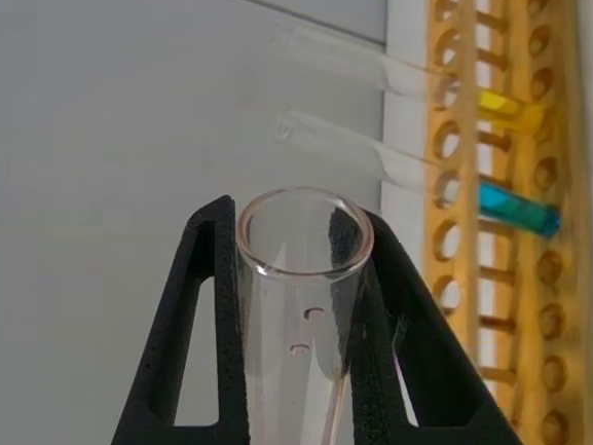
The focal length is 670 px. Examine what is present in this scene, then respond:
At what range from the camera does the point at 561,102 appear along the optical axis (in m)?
0.407

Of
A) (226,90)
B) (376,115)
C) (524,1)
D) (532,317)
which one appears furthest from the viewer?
(376,115)

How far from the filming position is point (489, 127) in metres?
0.454

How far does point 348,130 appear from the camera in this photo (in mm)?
600

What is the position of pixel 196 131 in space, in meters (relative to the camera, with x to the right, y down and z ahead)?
(-0.082, -0.074, 0.534)

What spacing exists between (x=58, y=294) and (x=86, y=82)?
6.54 inches

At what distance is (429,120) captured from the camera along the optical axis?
0.390m

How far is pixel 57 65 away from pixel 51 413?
0.850 feet

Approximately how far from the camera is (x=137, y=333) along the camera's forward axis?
1.560 ft

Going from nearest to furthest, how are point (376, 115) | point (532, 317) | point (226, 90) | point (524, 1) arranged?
point (532, 317) → point (524, 1) → point (226, 90) → point (376, 115)

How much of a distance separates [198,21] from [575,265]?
0.353 meters

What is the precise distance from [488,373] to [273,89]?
0.993 feet

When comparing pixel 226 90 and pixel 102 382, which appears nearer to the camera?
pixel 102 382

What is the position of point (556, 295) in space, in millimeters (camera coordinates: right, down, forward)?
(141, 40, 379)

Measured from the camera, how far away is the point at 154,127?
1.703ft

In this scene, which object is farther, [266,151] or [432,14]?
[266,151]

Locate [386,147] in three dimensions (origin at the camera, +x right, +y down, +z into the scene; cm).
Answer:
(7.7, -6.6, 59.9)

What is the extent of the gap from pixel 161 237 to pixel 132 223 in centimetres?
2.5

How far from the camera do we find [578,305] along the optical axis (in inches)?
14.40

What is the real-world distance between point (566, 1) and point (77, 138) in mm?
343

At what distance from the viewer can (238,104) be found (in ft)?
1.826

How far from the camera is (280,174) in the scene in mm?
558

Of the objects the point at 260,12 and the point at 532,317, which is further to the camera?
the point at 260,12
